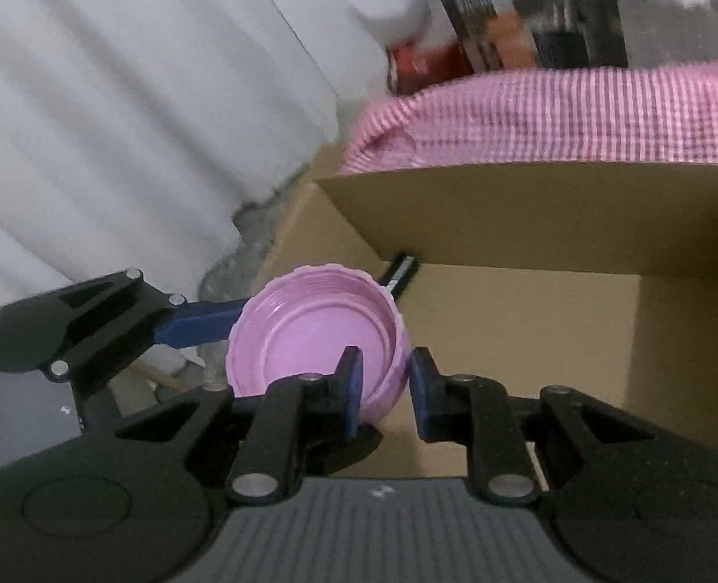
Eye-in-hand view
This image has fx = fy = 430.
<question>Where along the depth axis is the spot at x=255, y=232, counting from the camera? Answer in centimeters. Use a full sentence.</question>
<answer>The estimated depth of the spot at x=255, y=232 from the camera is 137cm.</answer>
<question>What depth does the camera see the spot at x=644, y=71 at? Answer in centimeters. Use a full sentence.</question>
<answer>The distance between the lens and the spot at x=644, y=71 is 33cm.</answer>
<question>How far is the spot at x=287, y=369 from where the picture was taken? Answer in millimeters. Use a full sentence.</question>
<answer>From the viewpoint of this photo, the spot at x=287, y=369 is 168mm away.</answer>
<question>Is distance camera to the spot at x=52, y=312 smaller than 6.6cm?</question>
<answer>no</answer>
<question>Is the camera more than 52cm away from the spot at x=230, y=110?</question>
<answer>yes</answer>
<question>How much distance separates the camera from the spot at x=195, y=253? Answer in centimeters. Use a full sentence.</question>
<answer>Along the camera's viewing axis, the spot at x=195, y=253 is 129cm out.</answer>
